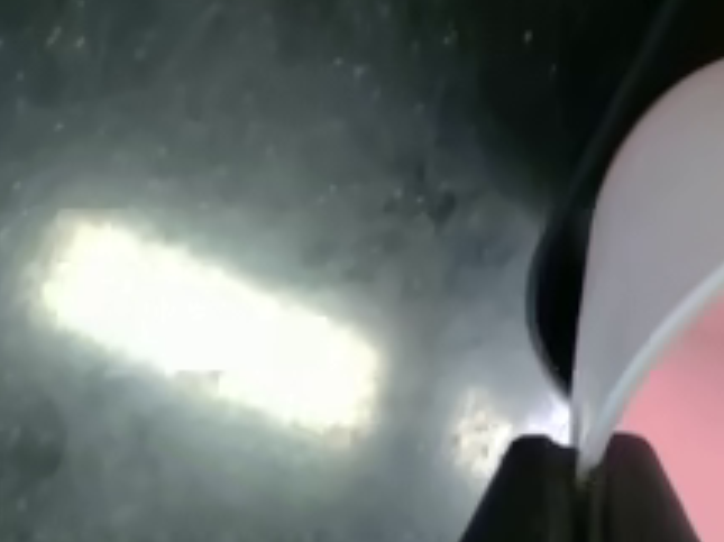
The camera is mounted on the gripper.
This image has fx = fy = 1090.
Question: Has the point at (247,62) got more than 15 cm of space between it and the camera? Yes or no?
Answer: yes

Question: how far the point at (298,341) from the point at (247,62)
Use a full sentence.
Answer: The direct distance between the point at (298,341) and the point at (247,62) works out to 5.1 cm.

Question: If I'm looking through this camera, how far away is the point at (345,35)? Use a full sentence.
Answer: The distance between the lens and the point at (345,35) is 18.7 cm.

